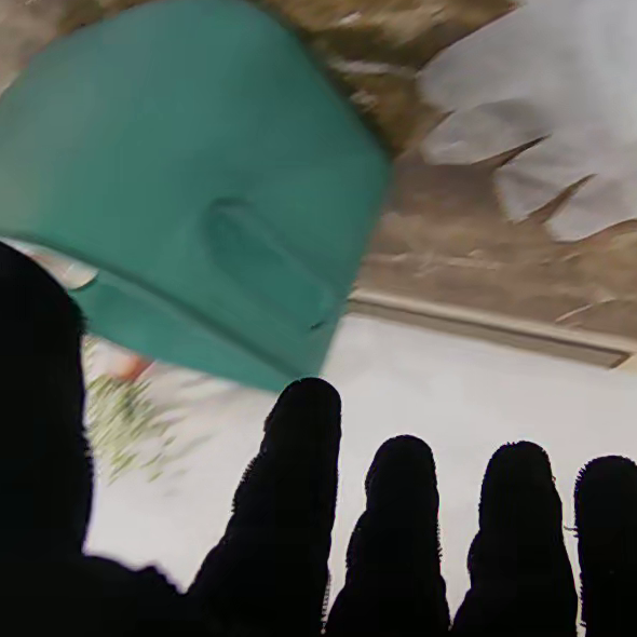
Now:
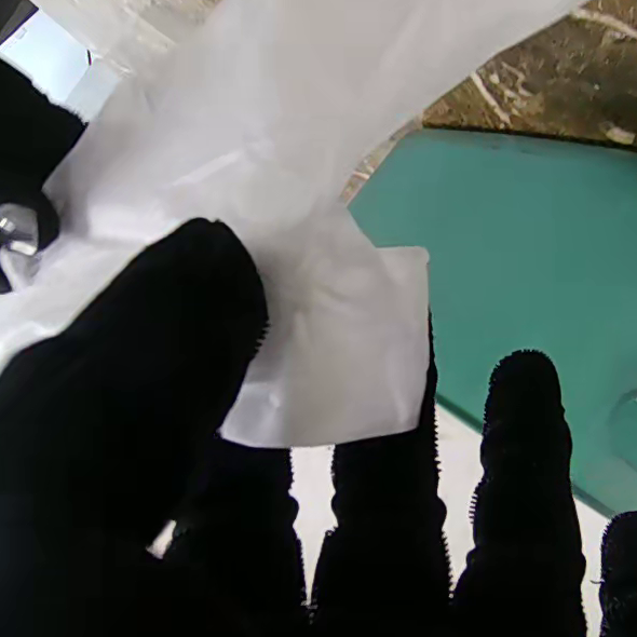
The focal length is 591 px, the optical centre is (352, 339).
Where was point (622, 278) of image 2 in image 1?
[197, 86]
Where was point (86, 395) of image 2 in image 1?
on the gripper
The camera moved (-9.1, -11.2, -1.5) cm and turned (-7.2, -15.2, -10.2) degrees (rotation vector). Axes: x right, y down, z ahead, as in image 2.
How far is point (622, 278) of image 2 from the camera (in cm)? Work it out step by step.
In image 1: (197, 86)
Lens distortion: small
Without the rotation = (197, 86) rotated by (7.2, 15.2, 10.2) degrees = (407, -11)
Disparity in y = -11 - 278 = -289 px
Pixels from centre = -11 - 339 = -350 px
Depth = (focal length · move down - pixels from centre · move ahead) / disparity = (591 · (-11.2) - (-350) · (-1.5)) / (-289) = (-6619.2 - 525) / (-289) = -7144.2 / (-289) = 24.7 cm
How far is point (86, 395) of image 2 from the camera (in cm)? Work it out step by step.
In image 1: it moves with the camera, so can't triangulate
Depth ≈ 6.5 cm
